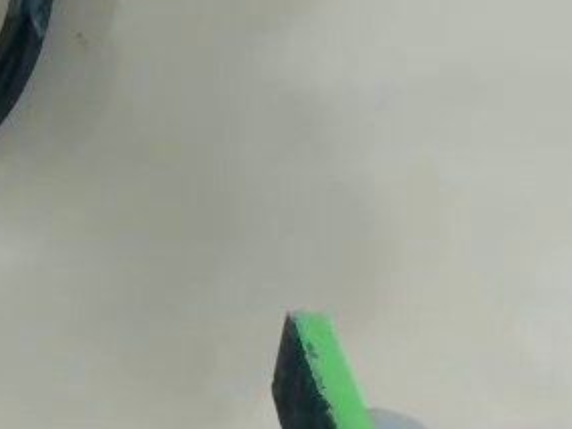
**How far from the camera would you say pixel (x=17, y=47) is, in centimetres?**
Looks like 19 centimetres.

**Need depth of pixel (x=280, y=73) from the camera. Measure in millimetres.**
Close to 228 millimetres.

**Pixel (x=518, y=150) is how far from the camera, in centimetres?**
About 26 centimetres from the camera.

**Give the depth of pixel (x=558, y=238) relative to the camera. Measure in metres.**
Approximately 0.29 metres.

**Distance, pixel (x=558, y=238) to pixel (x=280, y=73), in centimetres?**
They're about 14 centimetres apart.

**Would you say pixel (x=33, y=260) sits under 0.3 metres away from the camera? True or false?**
True.

